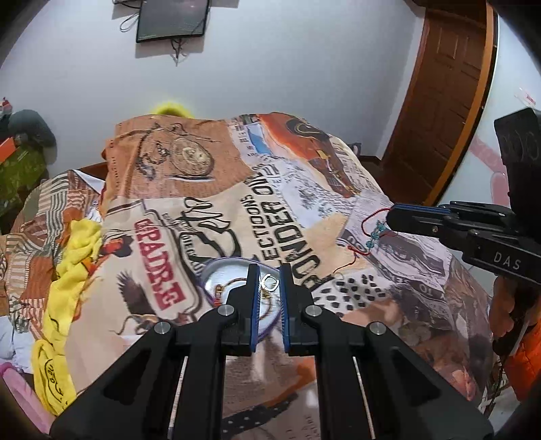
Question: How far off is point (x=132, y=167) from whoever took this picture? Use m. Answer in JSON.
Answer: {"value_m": 0.389}

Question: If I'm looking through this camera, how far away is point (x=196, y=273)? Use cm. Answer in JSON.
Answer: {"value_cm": 24.6}

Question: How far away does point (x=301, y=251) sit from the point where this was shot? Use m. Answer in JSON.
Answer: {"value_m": 0.295}

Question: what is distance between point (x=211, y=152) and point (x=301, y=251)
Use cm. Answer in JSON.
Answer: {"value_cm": 42.0}

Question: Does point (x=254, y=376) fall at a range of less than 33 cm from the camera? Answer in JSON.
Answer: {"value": true}

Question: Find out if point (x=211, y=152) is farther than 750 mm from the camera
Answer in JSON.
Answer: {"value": false}

